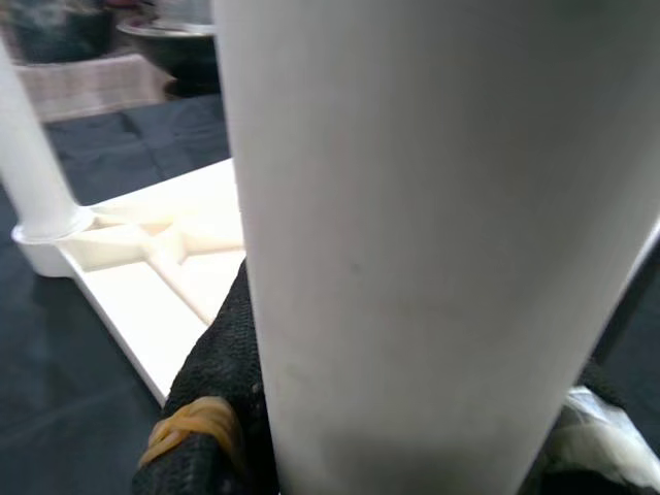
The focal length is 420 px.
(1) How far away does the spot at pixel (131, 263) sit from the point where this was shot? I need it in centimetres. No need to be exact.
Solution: Approx. 29 cm
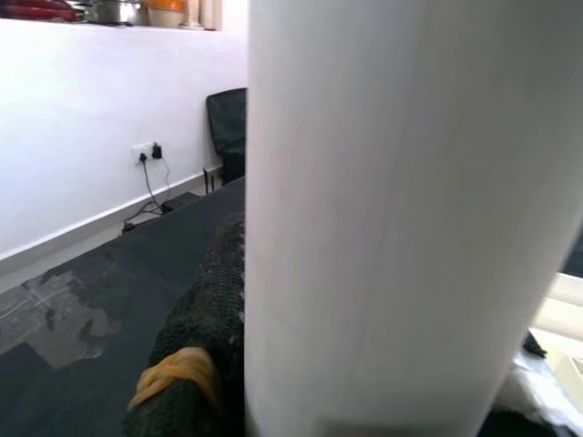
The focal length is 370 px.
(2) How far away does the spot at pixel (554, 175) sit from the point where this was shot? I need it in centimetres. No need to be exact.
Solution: Approx. 6 cm
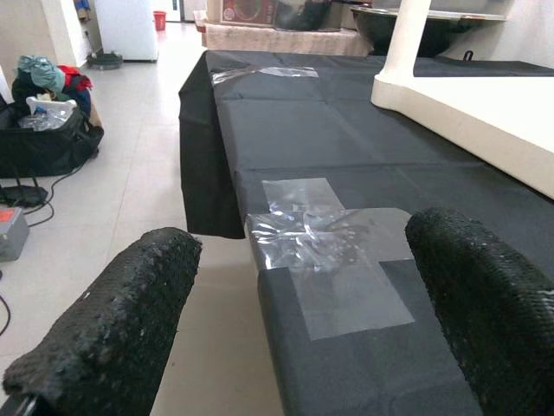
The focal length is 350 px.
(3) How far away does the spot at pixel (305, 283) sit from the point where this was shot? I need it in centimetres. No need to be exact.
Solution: Approx. 20 cm
